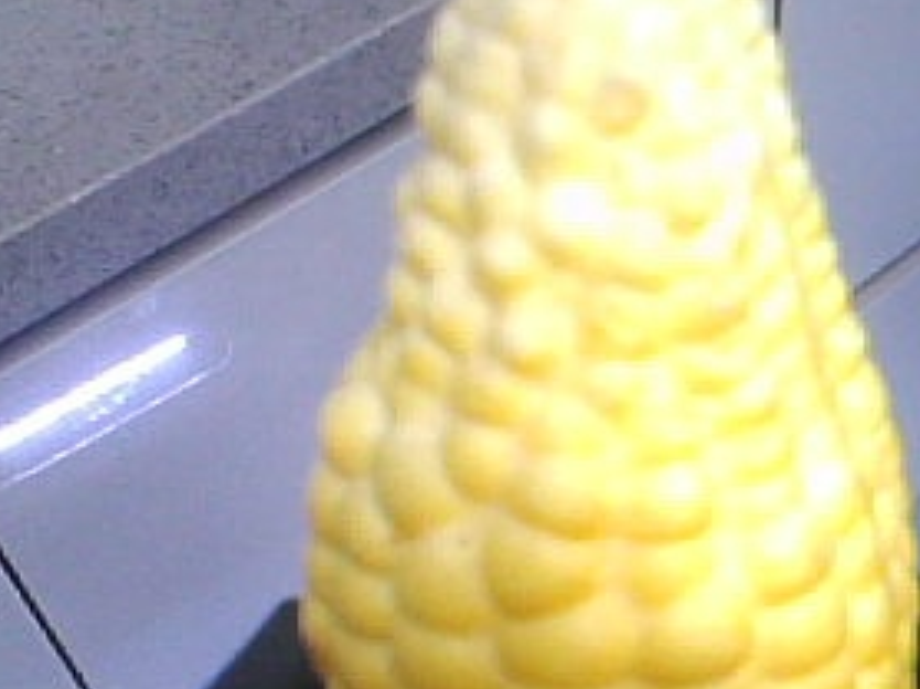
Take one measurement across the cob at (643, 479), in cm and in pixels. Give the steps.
Physical size ≈ 3.5 cm
Edge pixels: (313, 494), (902, 468)
Size in pixels = √((902 - 313)² + (494 - 468)²) = 590 px
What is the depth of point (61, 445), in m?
0.60
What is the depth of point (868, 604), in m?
0.09
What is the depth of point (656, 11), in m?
0.08
